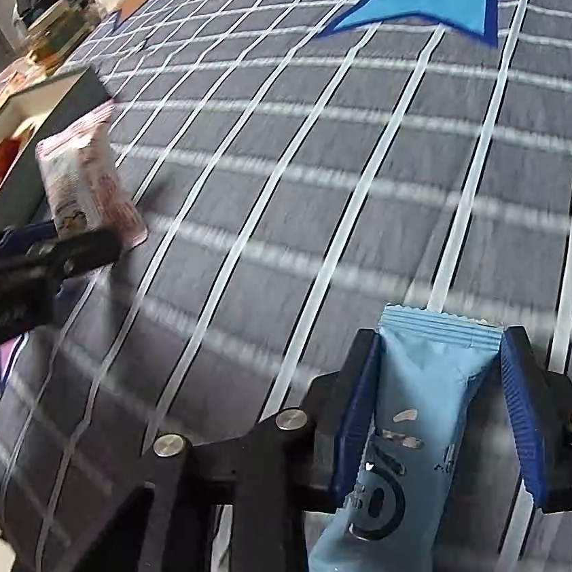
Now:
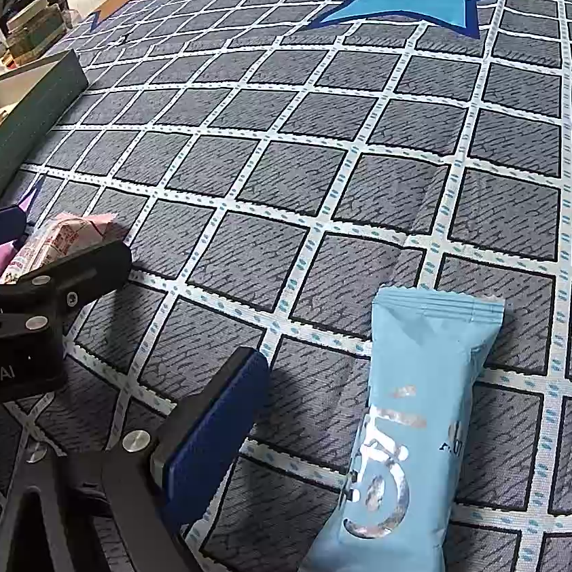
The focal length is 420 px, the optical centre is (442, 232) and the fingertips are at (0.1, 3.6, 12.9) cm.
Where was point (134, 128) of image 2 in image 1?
[153, 152]
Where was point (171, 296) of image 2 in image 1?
[195, 339]
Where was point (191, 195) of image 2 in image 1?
[207, 231]
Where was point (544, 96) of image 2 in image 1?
[562, 119]
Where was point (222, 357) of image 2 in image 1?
[241, 395]
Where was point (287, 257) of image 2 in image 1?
[297, 301]
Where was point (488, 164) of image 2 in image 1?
[496, 203]
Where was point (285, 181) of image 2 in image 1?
[295, 219]
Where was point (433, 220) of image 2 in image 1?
[436, 267]
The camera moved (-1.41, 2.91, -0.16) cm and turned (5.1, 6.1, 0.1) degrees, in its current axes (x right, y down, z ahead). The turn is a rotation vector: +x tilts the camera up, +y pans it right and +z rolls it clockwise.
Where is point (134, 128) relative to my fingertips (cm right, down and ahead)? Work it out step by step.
Same point in image 1: (153, 152)
Lens distortion: too large to triangulate
Depth ≈ 18.1 cm
Right of the camera ≈ -17.0 cm
Down from the camera ≈ -5.8 cm
Offset = (right, down, depth) − fingertips = (-17.0, -5.8, 18.1) − (0.1, 3.6, 12.9) = (-17.1, -9.4, 5.2) cm
Between the fingers? no
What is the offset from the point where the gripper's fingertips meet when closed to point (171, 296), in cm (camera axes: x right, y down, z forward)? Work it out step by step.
Same point in image 1: (195, 339)
Lens distortion: too large to triangulate
Depth ≈ 12.4 cm
Right of the camera ≈ -9.5 cm
Down from the camera ≈ 2.2 cm
Offset = (right, down, depth) − fingertips = (-9.5, 2.2, 12.4) − (0.1, 3.6, 12.9) = (-9.6, -1.4, -0.5) cm
Between the fingers? no
